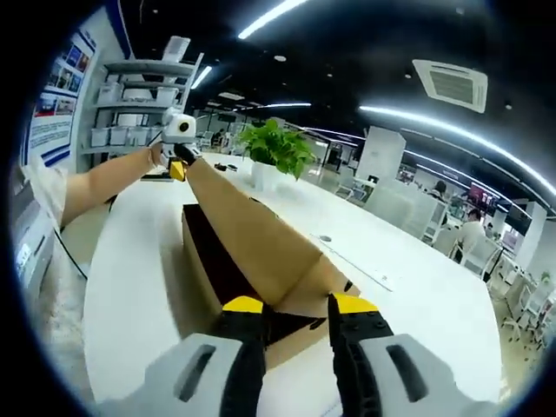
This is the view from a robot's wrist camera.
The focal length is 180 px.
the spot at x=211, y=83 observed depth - 154.7 in
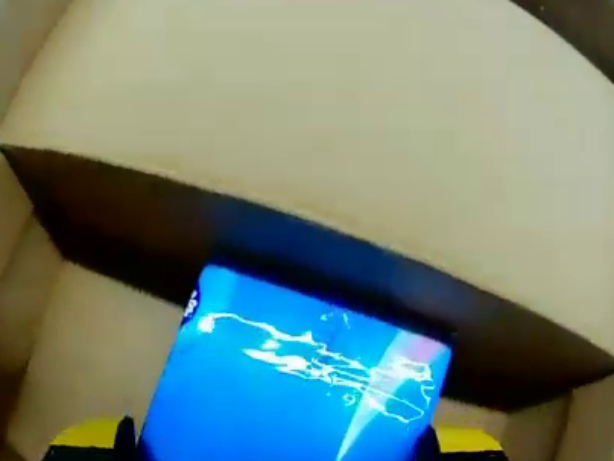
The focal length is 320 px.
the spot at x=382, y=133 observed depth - 3.2 in
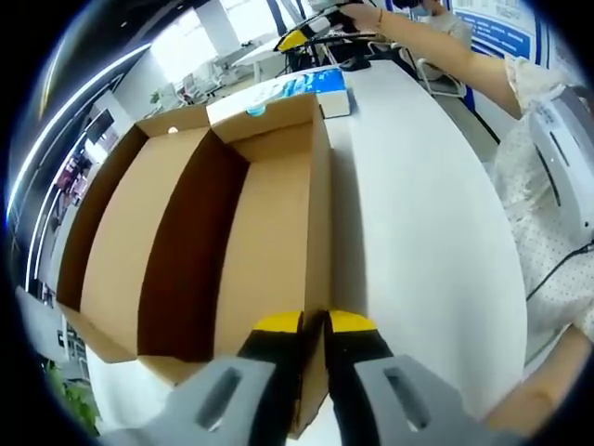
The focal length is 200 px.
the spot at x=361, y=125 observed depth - 10.8 in
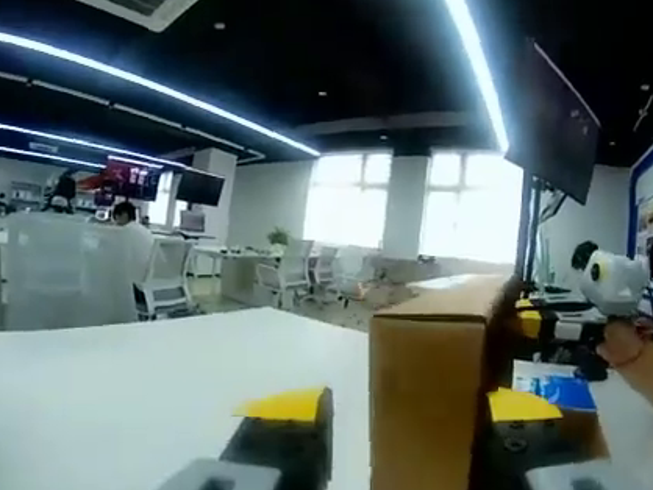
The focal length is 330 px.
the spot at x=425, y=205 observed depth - 180.8 in
